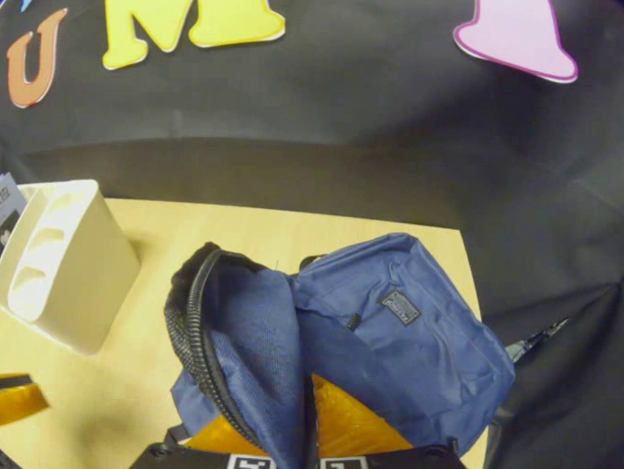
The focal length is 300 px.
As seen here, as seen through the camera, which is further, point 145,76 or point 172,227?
point 172,227

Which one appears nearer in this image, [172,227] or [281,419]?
[281,419]

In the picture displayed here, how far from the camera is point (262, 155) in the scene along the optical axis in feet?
1.51

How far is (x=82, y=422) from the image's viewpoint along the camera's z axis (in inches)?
9.82

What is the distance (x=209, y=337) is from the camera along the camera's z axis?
0.10 metres

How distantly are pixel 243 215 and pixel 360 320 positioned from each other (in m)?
0.34

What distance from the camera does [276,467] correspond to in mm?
60

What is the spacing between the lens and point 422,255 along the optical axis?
0.35m

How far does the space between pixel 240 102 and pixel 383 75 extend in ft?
0.66

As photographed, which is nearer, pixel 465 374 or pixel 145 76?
pixel 465 374

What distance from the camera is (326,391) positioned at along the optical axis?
0.383ft

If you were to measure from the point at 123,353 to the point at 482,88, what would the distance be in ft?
2.12

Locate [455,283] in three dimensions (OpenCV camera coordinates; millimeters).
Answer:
(235, 82, 444)

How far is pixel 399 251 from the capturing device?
0.36m

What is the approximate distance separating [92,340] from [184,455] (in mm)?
403

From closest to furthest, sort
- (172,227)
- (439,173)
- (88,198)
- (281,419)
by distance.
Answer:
(281,419)
(88,198)
(439,173)
(172,227)

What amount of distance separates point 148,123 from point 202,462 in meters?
0.54

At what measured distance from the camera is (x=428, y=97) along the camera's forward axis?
330mm

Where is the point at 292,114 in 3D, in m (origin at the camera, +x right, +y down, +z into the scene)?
(-0.024, -0.193, 0.393)

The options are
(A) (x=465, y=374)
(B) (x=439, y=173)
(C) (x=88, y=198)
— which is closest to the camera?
(A) (x=465, y=374)

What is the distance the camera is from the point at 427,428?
223mm

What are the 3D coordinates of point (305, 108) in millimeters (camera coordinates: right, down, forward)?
(-6, -199, 381)

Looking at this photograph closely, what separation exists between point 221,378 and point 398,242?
0.30 meters
